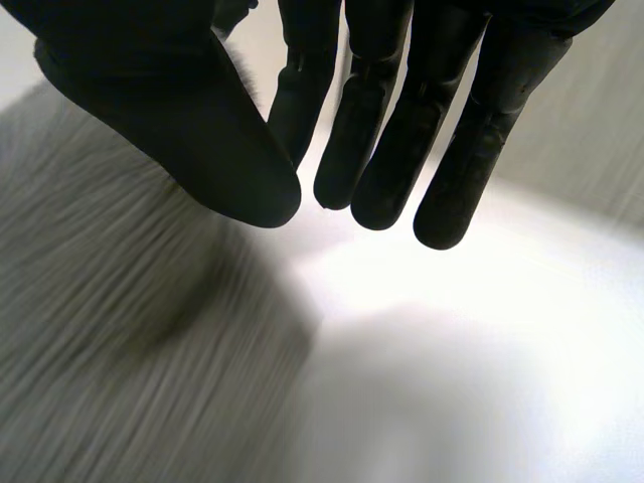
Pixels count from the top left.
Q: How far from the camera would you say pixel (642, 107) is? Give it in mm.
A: 488mm
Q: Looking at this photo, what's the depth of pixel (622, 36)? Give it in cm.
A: 48.9cm
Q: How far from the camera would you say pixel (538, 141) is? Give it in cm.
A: 58.9cm
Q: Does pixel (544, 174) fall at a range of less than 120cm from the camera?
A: Yes
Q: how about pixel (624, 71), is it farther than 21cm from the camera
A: Yes
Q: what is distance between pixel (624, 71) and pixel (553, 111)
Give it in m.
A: 0.089m
